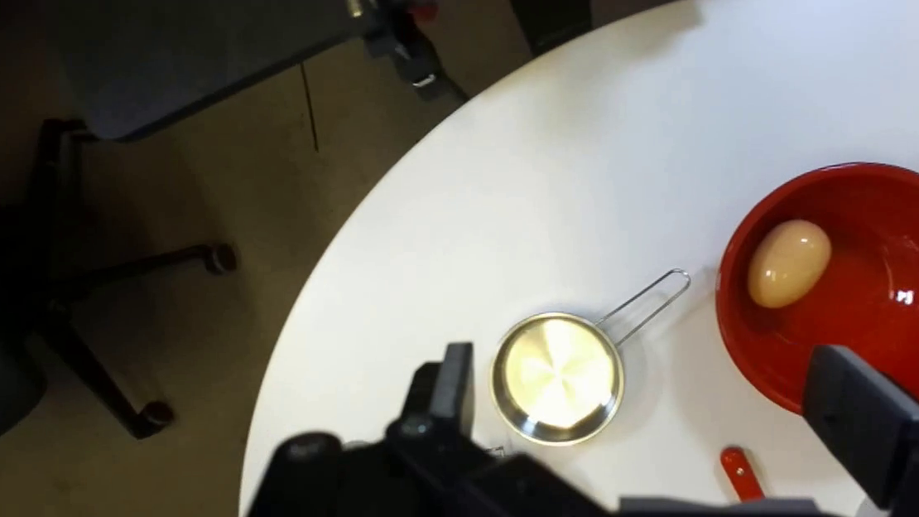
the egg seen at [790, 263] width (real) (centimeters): 5
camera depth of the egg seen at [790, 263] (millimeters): 416
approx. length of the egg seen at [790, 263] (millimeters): 66
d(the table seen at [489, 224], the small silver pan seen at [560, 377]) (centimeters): 13
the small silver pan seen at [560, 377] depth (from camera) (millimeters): 476
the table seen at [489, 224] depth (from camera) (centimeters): 48
